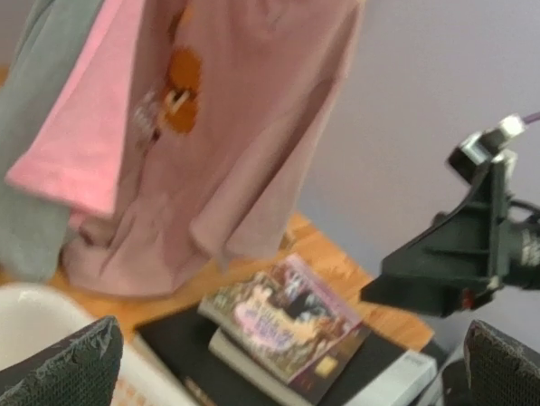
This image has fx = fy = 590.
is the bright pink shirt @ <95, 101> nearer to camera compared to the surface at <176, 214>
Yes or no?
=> Yes.
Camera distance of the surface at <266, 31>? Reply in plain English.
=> 49.8 cm or so.
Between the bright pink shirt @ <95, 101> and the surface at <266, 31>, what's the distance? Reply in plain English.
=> 15.0 cm
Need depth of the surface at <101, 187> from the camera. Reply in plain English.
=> The camera is 47.5 cm from the surface at <101, 187>.
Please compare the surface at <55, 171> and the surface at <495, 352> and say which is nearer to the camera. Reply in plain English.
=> The surface at <495, 352>, I think.
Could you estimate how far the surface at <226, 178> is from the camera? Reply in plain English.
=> About 54.8 cm from the camera.
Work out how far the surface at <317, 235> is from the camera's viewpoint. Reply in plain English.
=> 93.6 cm from the camera.
